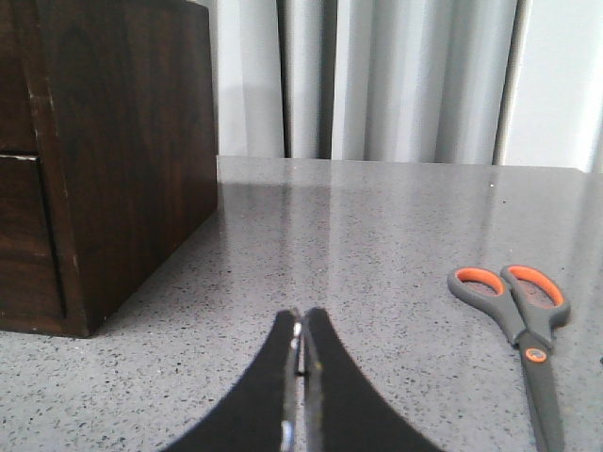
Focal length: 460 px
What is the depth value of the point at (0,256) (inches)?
10.7 inches.

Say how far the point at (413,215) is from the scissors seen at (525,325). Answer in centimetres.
22.9 centimetres.

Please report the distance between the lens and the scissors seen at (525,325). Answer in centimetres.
29.8 centimetres.

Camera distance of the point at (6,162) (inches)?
9.7 inches.

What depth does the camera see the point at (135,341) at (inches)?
11.2 inches.

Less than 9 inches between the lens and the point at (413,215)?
No.

